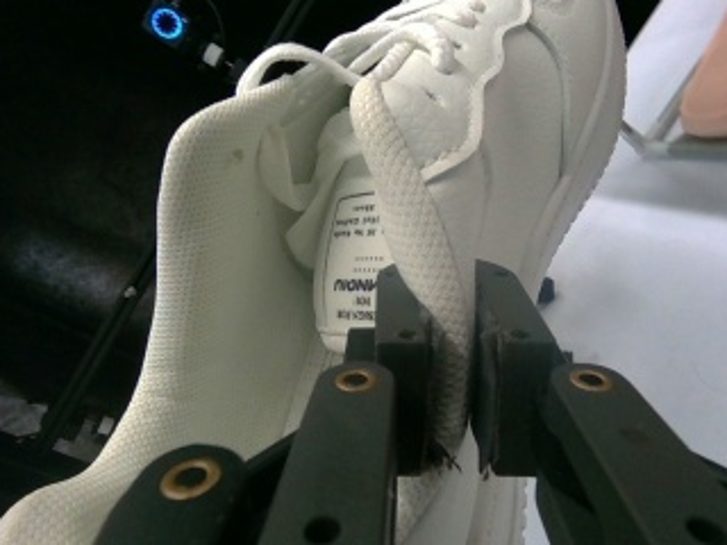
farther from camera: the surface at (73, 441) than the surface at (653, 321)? Yes.
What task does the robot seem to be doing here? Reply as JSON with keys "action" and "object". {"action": "gripping the edge of the shoe opening, likely handling or lacing it", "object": "white lace-up shoe"}
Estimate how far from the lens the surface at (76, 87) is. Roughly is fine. The surface at (76, 87) sits about 42 inches away.
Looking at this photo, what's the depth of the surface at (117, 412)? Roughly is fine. 49 inches or so.
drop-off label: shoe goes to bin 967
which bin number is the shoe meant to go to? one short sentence The shoe goes to bin 967.
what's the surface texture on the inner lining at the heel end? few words fine dimpled mesh
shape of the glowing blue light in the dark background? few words a round ring
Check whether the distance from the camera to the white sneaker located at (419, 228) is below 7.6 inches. Yes.
